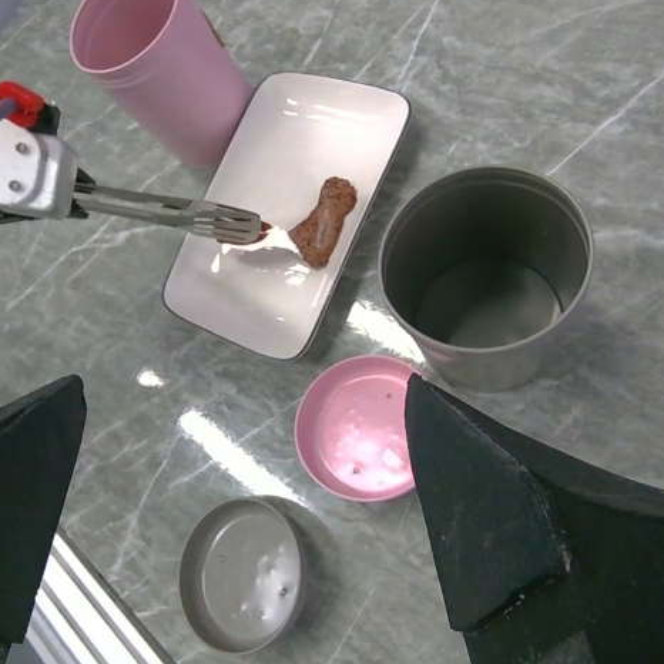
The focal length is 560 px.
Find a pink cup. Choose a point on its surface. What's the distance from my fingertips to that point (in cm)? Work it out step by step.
Where the fingertips would meet: at (241, 390), depth ≈ 14.9 cm
Pink cup: at (188, 73), depth ≈ 45.8 cm
Forward = object depth - fingertip depth = 45.8 - 14.9 = 30.9 cm
Right of the fingertips ≈ -5.4 cm
Down from the fingertips ≈ -22.1 cm
Distance = √(forward² + right² + down²) = √(30.9² + (-5.4)² + (-22.1)²) = 38.4 cm
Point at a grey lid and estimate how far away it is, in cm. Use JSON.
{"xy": [242, 562], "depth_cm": 45.3}
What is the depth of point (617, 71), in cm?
43.5
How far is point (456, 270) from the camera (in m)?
0.434
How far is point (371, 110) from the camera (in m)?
0.483
